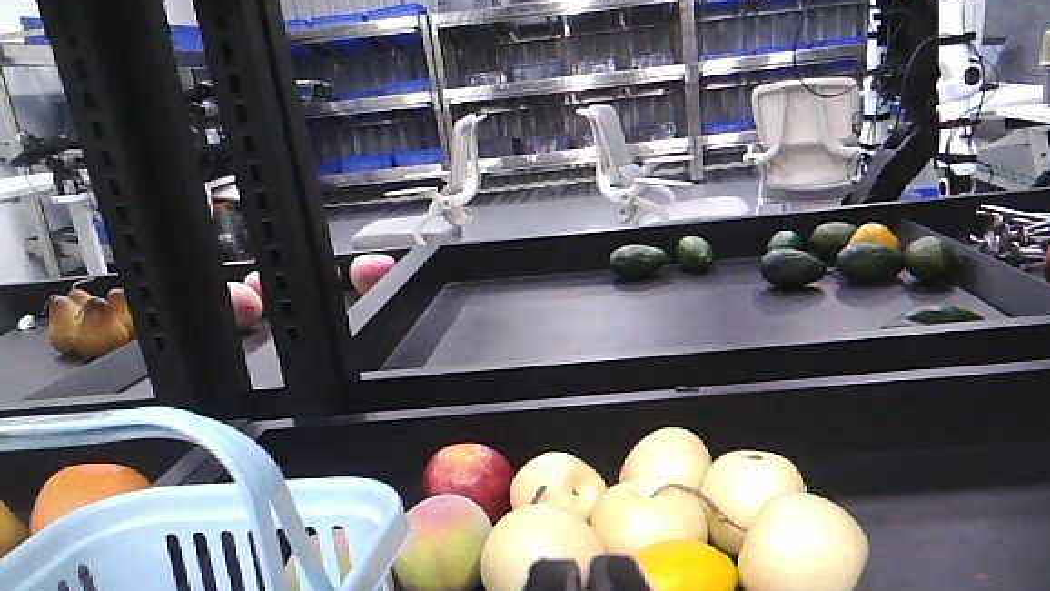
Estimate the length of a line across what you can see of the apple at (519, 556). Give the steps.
Real size ≈ 8.0 cm
Edge pixels: (479, 571), (592, 530)
Apparent size = sqrt((592 - 479)^2 + (571 - 530)^2) = 120 px
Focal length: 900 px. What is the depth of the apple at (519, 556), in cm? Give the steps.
Depth = focal length * real size / apparent size = 900 * 8.0 / 120 = 60.0 cm
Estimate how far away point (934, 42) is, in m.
2.15
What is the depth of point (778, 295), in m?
1.33
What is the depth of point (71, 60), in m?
0.77
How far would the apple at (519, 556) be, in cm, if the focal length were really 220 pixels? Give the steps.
Depth = focal length * real size / apparent size = 220 * 8.0 / 120 = 14.7 cm
